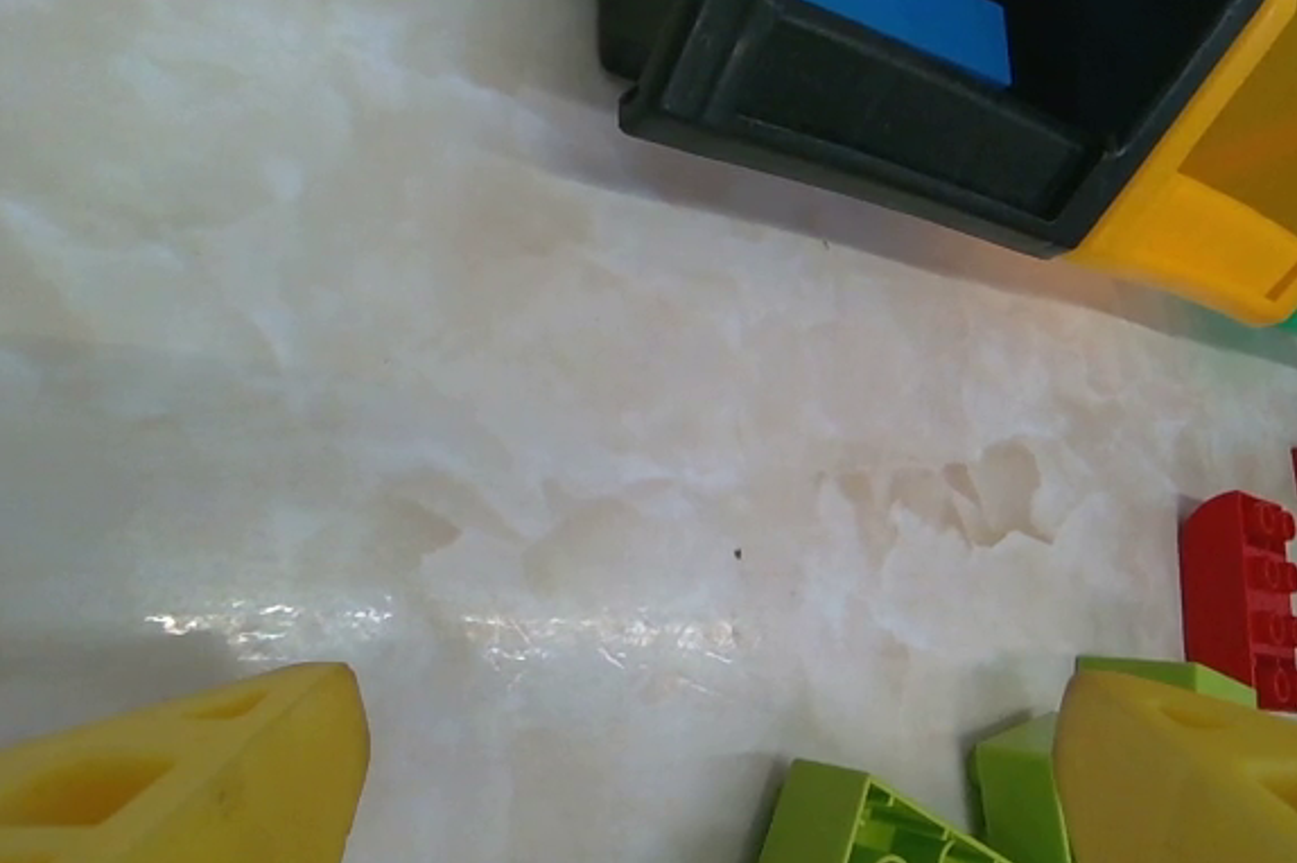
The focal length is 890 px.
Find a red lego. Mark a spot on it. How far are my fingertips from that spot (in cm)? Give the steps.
Where the fingertips would meet: at (711, 713), depth ≈ 9.4 cm
Red lego: at (1239, 574), depth ≈ 26.1 cm
Forward = object depth − fingertip depth = 26.1 − 9.4 = 16.7 cm
Right of the fingertips ≈ 15.8 cm
Down from the fingertips ≈ 2.1 cm
Distance = √(forward² + right² + down²) = √(16.7² + 15.8² + 2.1²) = 23.1 cm
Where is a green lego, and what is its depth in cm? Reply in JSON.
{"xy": [850, 855], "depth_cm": 15.3}
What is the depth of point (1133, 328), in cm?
28.5
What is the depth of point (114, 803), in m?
0.073
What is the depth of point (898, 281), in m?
0.216
